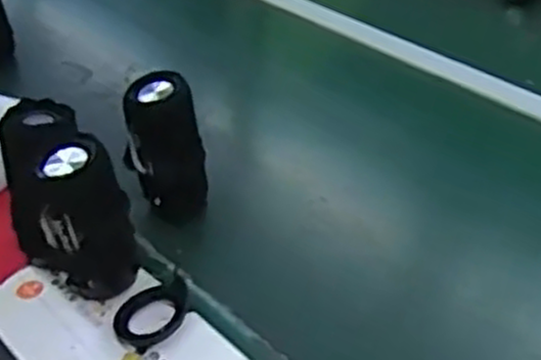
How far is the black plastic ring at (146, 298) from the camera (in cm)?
64.9
